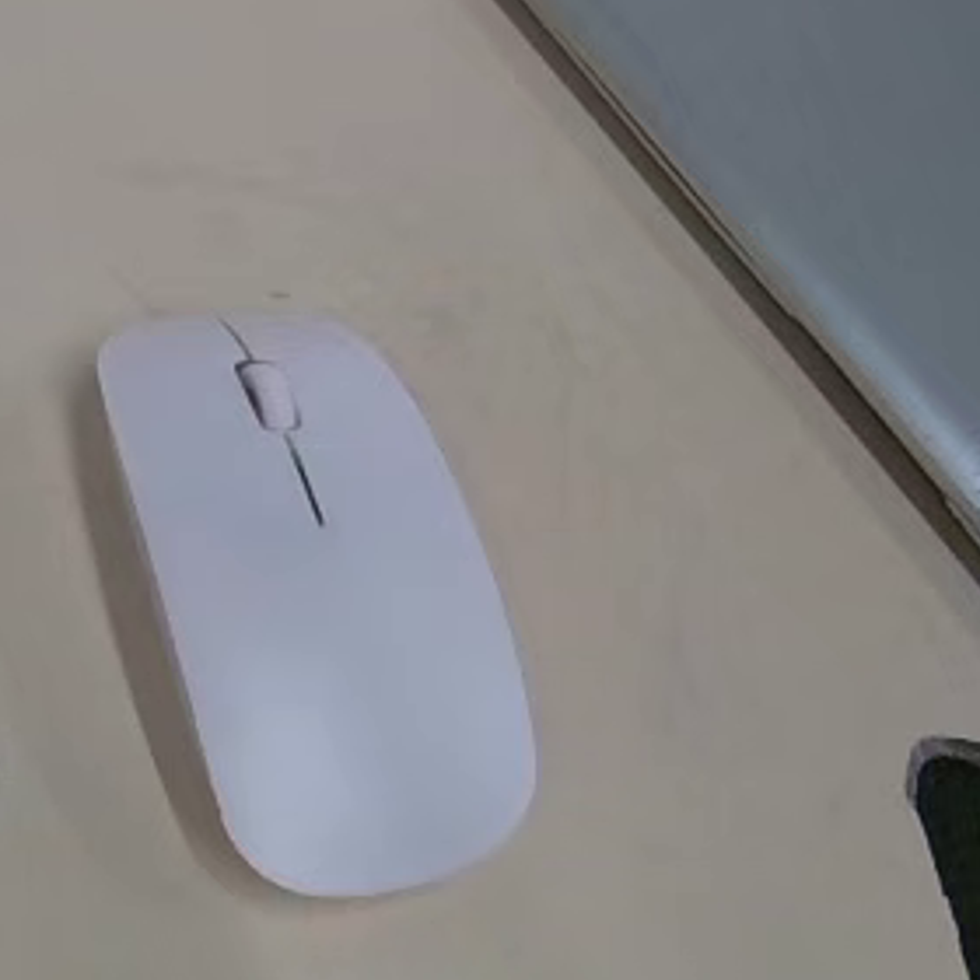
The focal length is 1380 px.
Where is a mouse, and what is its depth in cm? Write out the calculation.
Pixel: (316, 600)
Edges: (164, 638), (484, 548)
Apparent size = sqrt((484 - 164)**2 + (638 - 548)**2) = 332 px
True size ~ 5.6 cm
Distance from the camera = focal length * true size / apparent size = 1380 * 5.6 / 332 = 23.3 cm
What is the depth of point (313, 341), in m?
0.25
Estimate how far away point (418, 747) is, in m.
0.21
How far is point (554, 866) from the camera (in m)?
0.22
